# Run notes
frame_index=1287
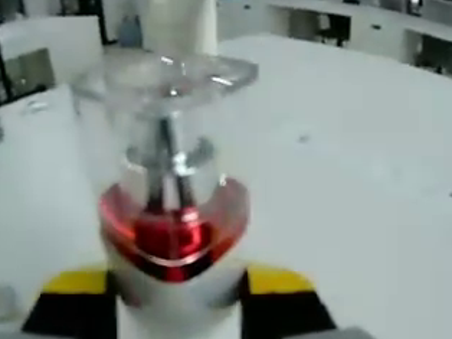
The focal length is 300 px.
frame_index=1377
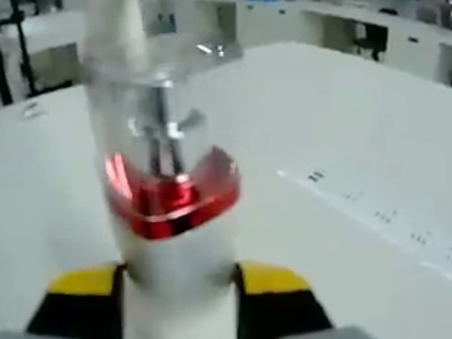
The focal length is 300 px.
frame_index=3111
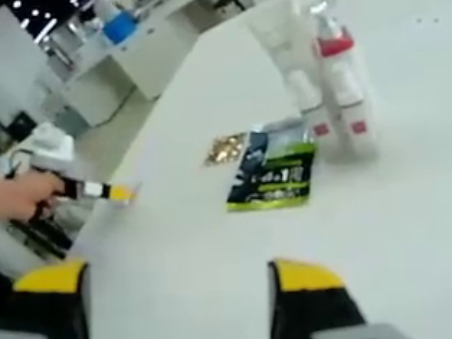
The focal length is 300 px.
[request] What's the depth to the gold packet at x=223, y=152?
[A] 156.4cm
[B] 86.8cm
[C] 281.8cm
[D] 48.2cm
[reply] [D]
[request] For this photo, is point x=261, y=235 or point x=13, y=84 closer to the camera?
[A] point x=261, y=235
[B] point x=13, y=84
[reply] [A]
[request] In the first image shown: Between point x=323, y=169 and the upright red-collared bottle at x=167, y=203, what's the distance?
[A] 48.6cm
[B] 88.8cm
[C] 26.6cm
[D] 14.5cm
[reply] [C]
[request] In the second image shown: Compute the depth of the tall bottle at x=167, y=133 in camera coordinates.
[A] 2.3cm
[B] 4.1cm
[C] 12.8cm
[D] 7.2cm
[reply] [D]
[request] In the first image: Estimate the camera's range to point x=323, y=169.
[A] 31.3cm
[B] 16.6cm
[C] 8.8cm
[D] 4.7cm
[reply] [A]
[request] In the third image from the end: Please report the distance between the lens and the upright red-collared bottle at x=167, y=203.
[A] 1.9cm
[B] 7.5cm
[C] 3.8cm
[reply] [B]
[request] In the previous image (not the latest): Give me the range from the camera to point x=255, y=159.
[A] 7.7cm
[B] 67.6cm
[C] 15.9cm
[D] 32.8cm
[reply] [D]
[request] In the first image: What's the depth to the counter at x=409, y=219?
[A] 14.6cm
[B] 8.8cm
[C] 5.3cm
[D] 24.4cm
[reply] [D]
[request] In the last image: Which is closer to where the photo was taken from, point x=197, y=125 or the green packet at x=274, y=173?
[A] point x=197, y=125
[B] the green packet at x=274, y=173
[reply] [B]
